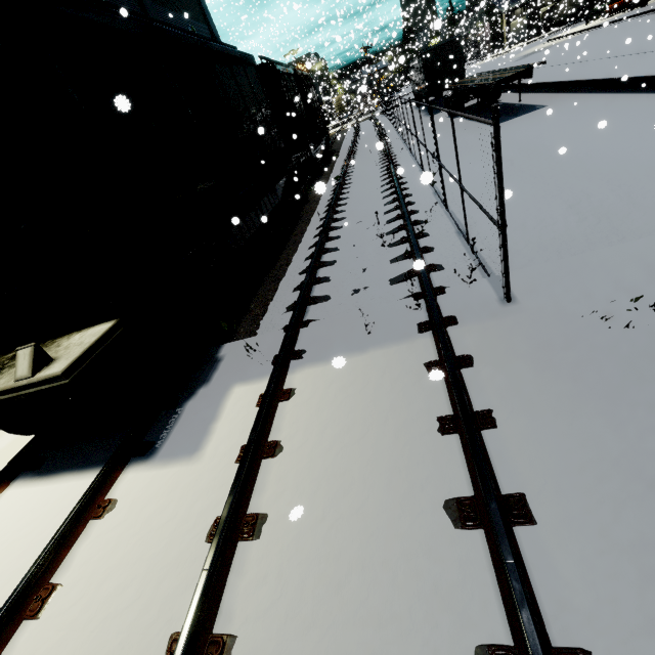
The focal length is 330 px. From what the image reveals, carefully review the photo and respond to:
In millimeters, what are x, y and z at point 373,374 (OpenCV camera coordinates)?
(524, 536, 3768)

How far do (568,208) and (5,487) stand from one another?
971 centimetres

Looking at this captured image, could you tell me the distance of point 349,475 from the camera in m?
2.86

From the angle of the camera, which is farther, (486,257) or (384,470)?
(486,257)

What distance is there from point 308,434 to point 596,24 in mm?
52269

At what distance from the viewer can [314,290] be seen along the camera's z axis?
6.23 meters

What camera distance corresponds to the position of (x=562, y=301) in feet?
11.9

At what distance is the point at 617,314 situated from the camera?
321cm

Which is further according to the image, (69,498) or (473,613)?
(69,498)

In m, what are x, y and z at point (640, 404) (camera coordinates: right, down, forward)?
(2.37, 0.58, 2.48)

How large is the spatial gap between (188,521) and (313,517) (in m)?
1.29

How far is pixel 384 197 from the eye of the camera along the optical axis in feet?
32.1

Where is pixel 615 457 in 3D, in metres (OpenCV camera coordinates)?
(1.98, 0.90, 2.25)

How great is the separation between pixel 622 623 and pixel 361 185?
1246cm

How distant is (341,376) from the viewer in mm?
3957

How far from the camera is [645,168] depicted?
6.43 metres

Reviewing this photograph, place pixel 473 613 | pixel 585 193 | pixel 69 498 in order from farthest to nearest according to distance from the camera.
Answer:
pixel 585 193 → pixel 69 498 → pixel 473 613

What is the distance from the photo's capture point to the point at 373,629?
1.98 m

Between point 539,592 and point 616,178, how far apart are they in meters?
7.87

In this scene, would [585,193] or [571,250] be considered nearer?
[571,250]

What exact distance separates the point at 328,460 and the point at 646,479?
7.44ft

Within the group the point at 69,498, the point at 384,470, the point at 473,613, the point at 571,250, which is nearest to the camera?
the point at 473,613

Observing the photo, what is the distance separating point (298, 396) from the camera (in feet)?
12.8
